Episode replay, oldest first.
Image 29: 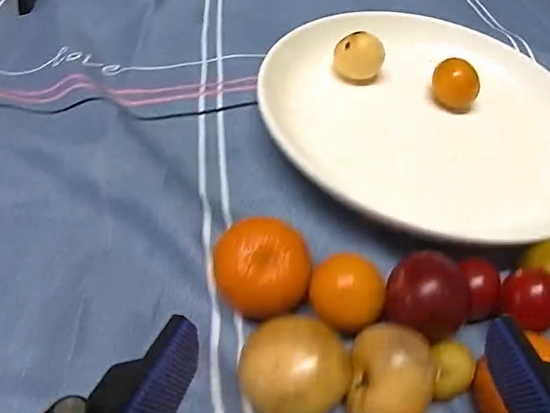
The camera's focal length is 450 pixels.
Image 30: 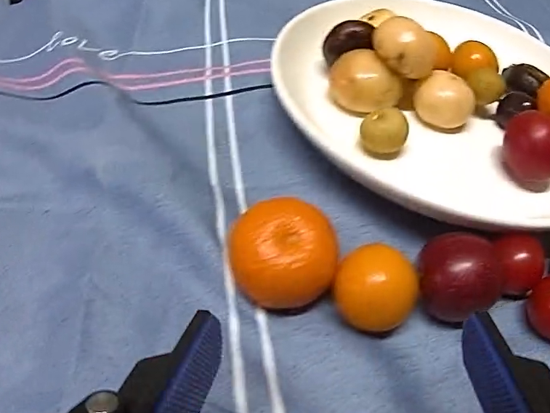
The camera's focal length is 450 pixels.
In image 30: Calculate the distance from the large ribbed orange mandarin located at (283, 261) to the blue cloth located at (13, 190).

roughly 16.8 cm

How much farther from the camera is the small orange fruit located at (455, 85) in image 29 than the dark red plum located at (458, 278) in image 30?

14.3 cm

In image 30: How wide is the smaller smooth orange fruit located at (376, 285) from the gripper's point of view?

roughly 3.4 cm

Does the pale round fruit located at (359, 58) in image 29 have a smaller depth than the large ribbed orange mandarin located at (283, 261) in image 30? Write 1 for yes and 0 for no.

0

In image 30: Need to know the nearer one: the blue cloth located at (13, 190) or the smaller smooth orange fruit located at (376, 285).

the smaller smooth orange fruit

